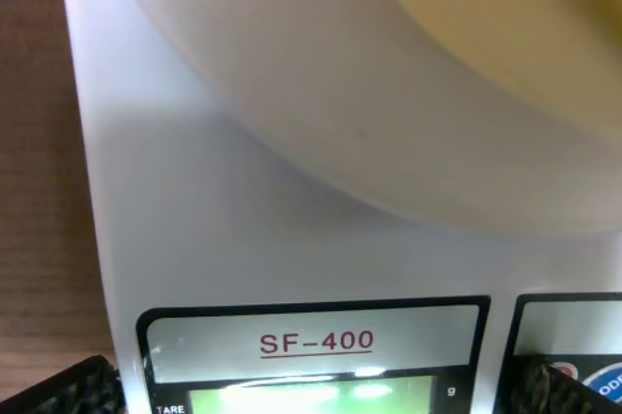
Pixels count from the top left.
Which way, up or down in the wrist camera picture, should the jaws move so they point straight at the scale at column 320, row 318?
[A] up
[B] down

A

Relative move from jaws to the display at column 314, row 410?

left by 0.001 meters, then down by 0.000 meters, then back by 0.006 meters

